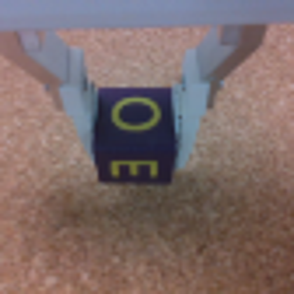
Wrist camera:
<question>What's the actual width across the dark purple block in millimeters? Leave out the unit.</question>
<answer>34</answer>
